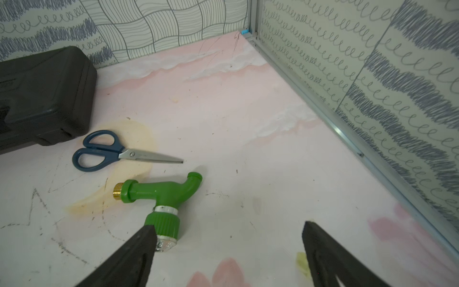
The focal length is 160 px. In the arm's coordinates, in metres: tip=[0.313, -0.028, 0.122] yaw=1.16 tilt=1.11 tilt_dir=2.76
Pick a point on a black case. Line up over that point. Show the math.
Black case: at (48, 81)
Where the gripper would land: (233, 250)
Gap right in the image ≈ -0.296 m
Gap up in the image ≈ 0.212 m
Image right, in the arm's axes = (cos(yaw), sin(yaw)) = (cos(1.16), sin(1.16)) = (0.399, 0.917)
Image up, in the arm's axes = (-sin(yaw), cos(yaw)) = (-0.917, 0.399)
Move = gap right × image right + gap up × image up = -0.296 × (0.399, 0.917) + 0.212 × (-0.917, 0.399) = (-0.313, -0.187) m
New position = tip + move = (0.313, -0.028) + (-0.313, -0.187) = (0.000, -0.215) m
Length of the move = √((-0.313)² + (-0.187)²) = 0.365 m
Lined up before moving (within 0.02 m)? 0.365 ≥ 0.02, so no
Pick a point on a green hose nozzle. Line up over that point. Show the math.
Green hose nozzle: at (171, 193)
Where the gripper would land: (233, 250)
Gap right in the image ≈ -0.073 m
Gap up in the image ≈ 0.052 m
Image right, in the arm's axes = (cos(yaw), sin(yaw)) = (cos(1.16), sin(1.16)) = (0.399, 0.917)
Image up, in the arm's axes = (-sin(yaw), cos(yaw)) = (-0.917, 0.399)
Move = gap right × image right + gap up × image up = -0.073 × (0.399, 0.917) + 0.052 × (-0.917, 0.399) = (-0.077, -0.046) m
New position = tip + move = (0.313, -0.028) + (-0.077, -0.046) = (0.236, -0.074) m
Length of the move = √((-0.077)² + (-0.046)²) = 0.090 m
Lined up before moving (within 0.02 m)? 0.090 ≥ 0.02, so no
